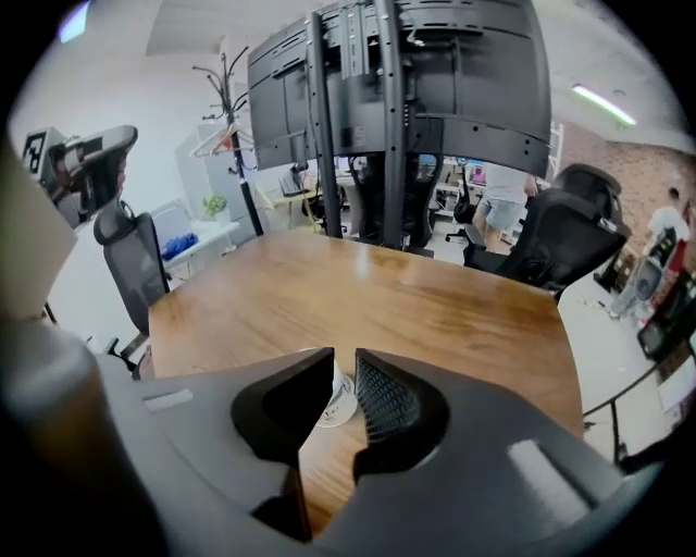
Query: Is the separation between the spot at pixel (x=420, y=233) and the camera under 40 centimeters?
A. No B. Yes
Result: A.
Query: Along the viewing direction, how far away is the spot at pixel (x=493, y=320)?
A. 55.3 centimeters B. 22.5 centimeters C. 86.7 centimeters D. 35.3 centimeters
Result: B.
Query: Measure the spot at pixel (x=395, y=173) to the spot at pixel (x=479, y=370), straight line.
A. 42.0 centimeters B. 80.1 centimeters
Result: A.
